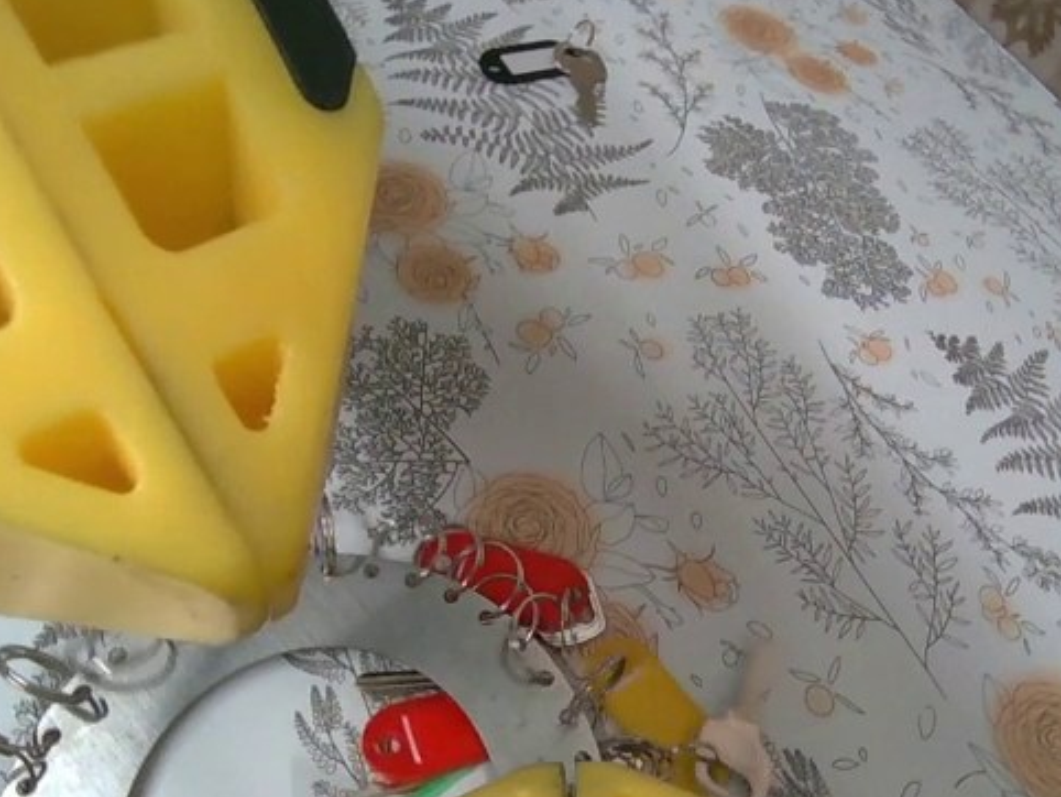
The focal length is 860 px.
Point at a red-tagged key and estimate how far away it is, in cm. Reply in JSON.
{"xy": [423, 738], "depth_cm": 21.5}
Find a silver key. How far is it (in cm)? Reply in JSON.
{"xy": [584, 67], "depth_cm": 39.2}
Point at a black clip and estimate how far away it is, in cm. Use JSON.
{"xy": [496, 71], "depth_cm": 37.6}
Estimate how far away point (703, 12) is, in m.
0.442
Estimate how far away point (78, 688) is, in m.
0.211
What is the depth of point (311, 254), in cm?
6.2
